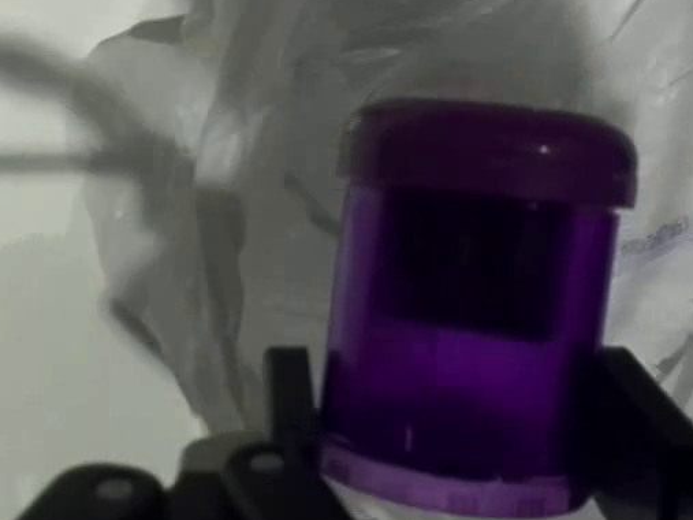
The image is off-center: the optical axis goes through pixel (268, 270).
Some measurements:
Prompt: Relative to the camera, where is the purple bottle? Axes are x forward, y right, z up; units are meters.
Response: (0.142, 0.032, 0.012)

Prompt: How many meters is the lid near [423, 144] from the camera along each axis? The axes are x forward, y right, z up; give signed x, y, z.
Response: (0.144, 0.022, 0.018)

